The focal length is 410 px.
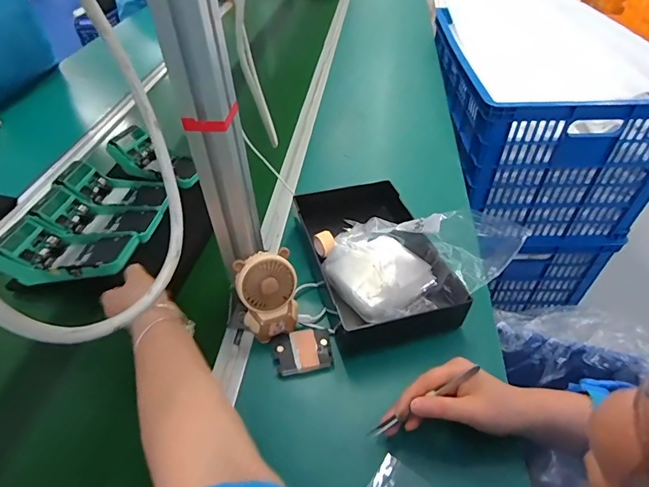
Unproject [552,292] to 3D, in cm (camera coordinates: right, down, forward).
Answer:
(66.6, 14.3, 118.6)

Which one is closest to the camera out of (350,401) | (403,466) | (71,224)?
(403,466)

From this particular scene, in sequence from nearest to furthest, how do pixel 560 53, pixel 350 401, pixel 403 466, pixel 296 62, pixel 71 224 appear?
pixel 403 466, pixel 350 401, pixel 71 224, pixel 560 53, pixel 296 62

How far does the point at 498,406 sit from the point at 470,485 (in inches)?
3.30

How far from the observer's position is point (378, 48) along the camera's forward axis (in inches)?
61.35

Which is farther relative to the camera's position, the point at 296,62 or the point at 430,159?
the point at 296,62

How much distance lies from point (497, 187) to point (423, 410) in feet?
2.313

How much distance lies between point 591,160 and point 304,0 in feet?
4.657

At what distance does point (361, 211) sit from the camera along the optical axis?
640 millimetres

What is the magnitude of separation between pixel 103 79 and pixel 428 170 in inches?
39.68

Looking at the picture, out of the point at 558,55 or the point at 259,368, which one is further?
the point at 558,55

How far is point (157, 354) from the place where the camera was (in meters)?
0.357

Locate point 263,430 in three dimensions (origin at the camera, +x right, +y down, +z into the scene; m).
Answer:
(-0.064, 0.197, 0.430)

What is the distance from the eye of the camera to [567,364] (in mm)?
626

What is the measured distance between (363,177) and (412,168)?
0.505 feet

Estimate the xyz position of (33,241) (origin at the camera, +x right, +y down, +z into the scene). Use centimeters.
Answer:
(-40.4, -0.2, 56.6)

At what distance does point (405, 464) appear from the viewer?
40.2 centimetres

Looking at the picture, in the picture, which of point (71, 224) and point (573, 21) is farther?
point (573, 21)

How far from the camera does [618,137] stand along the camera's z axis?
827 millimetres

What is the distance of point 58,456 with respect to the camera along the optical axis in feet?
1.351

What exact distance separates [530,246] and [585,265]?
165 millimetres

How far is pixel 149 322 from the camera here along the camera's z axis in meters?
0.422

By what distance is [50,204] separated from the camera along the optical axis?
609 mm
